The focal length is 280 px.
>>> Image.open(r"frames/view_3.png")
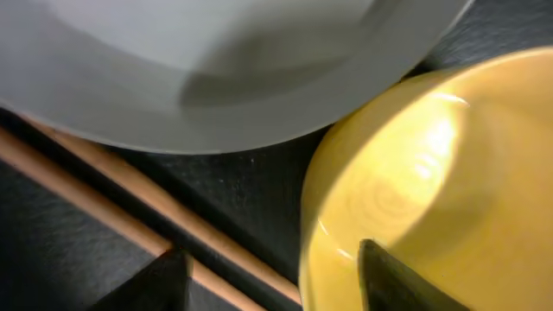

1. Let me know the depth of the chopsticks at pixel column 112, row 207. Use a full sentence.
The estimated depth of the chopsticks at pixel column 112, row 207 from the camera is 0.11 metres.
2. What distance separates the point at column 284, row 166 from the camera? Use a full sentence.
The estimated depth of the point at column 284, row 166 from the camera is 0.12 metres.
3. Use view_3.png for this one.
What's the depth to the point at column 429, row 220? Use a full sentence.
The point at column 429, row 220 has a depth from the camera of 0.14 metres.
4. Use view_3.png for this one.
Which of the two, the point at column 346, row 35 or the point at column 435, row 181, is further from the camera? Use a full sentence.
In terms of distance to the camera, between the point at column 346, row 35 and the point at column 435, row 181 the larger belongs to the point at column 435, row 181.
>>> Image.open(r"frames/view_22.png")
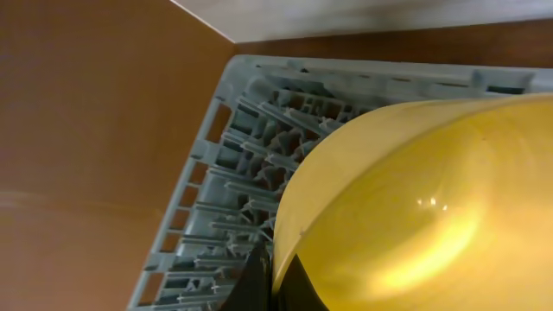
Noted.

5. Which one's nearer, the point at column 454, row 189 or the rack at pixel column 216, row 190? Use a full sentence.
Of the point at column 454, row 189 and the rack at pixel column 216, row 190, nearest the camera position is the point at column 454, row 189.
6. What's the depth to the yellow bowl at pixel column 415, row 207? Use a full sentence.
From the viewpoint of this photo, the yellow bowl at pixel column 415, row 207 is 0.14 metres away.
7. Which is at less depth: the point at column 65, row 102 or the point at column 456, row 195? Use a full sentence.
When the point at column 65, row 102 and the point at column 456, row 195 are compared by distance to the camera, the closer is the point at column 456, row 195.
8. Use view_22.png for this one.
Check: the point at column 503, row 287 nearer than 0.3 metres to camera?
Yes.
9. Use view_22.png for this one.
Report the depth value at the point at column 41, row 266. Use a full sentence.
The point at column 41, row 266 lies at roughly 0.50 metres from the camera.
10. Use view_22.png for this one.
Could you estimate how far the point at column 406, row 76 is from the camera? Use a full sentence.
Along the camera's viewing axis, the point at column 406, row 76 is 0.22 metres out.
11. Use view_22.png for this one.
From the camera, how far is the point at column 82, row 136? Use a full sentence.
The point at column 82, row 136 is at a depth of 0.50 metres.
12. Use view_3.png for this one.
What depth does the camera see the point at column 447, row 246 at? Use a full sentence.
The point at column 447, row 246 is at a depth of 0.14 metres.
